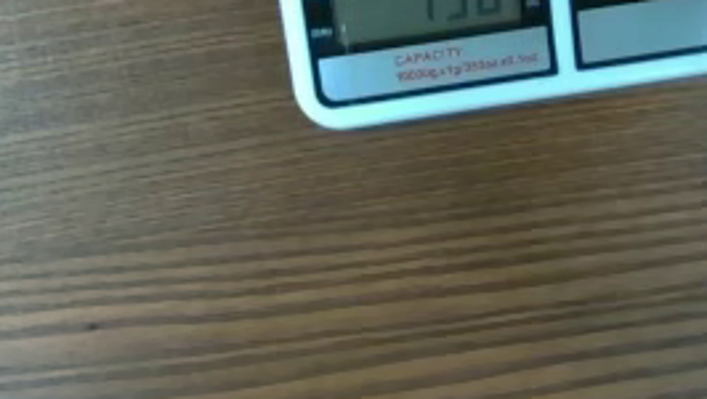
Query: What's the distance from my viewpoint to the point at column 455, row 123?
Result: Its depth is about 25.8 cm.
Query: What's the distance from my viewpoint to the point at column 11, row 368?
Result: Its depth is about 26.5 cm.
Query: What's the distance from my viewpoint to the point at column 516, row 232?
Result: Its depth is about 26.4 cm.
